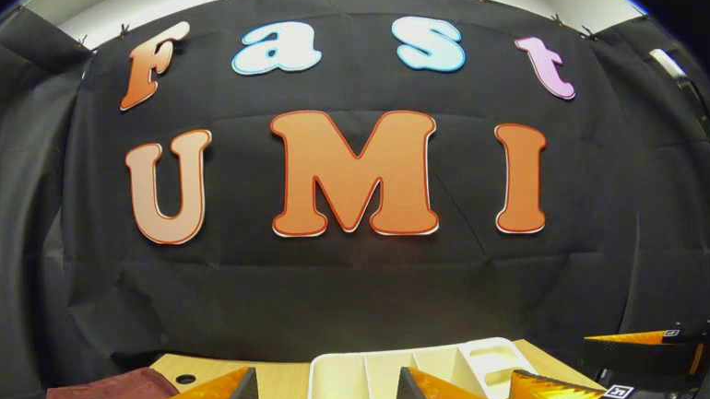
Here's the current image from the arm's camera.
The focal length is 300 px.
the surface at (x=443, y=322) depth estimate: 0.282 metres
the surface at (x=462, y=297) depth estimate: 0.283 metres
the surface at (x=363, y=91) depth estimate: 0.299 metres
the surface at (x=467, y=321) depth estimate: 0.282 metres
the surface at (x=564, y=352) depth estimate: 0.283 metres
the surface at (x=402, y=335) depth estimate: 0.284 metres
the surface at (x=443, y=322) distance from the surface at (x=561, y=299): 0.164 metres
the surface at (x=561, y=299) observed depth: 0.282 metres
